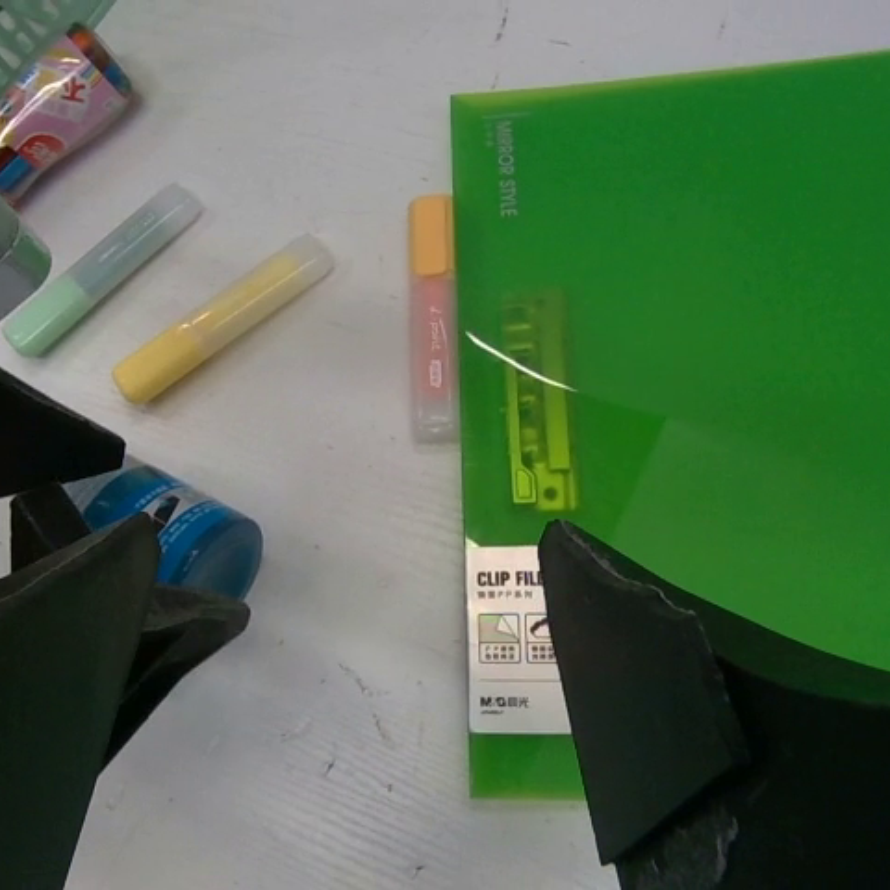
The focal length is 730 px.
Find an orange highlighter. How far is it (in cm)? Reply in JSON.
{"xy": [432, 221], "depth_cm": 33.2}
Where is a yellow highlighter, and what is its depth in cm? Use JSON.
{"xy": [143, 375], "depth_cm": 34.1}
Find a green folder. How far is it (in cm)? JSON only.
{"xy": [716, 260], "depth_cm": 31.1}
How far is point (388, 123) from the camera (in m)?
0.370
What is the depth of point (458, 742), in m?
0.288
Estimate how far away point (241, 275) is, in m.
0.365
